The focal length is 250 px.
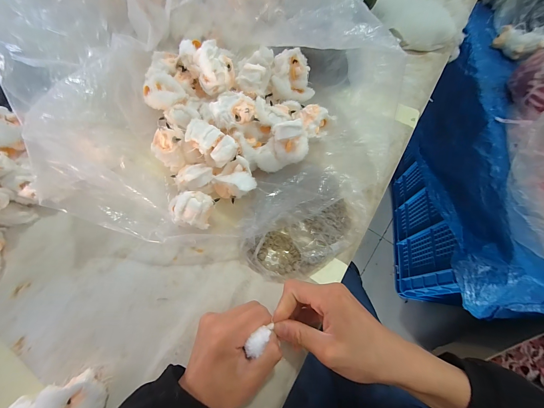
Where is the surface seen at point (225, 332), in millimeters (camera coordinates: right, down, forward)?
(-44, 121, 233)

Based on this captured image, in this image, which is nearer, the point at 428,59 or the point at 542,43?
the point at 428,59

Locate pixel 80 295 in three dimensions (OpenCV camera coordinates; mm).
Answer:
(-244, 116, 315)

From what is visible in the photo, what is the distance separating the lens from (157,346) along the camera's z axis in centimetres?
29.1

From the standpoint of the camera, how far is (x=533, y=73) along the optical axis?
0.617m

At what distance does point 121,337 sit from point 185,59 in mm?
389

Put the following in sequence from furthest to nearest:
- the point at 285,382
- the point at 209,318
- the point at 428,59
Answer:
1. the point at 428,59
2. the point at 285,382
3. the point at 209,318

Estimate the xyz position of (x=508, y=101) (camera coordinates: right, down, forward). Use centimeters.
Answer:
(65.8, -28.5, 69.0)

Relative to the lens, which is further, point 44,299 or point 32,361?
point 44,299

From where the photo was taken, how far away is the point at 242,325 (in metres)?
0.242

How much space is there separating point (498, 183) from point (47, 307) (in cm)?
89.7

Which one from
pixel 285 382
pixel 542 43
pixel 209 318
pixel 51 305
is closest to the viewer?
pixel 209 318

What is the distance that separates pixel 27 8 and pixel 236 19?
317 millimetres

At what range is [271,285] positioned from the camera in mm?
322

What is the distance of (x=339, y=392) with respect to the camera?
389mm

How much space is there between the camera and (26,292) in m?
0.322

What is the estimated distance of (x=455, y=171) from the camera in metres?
0.747

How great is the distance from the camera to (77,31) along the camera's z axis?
385 millimetres

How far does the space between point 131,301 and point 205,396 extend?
155 mm

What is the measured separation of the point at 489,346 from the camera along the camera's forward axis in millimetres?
769

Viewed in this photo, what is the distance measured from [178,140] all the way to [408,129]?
378 mm

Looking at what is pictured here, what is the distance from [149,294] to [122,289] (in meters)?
0.037

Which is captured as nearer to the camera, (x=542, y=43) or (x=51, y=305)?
(x=51, y=305)
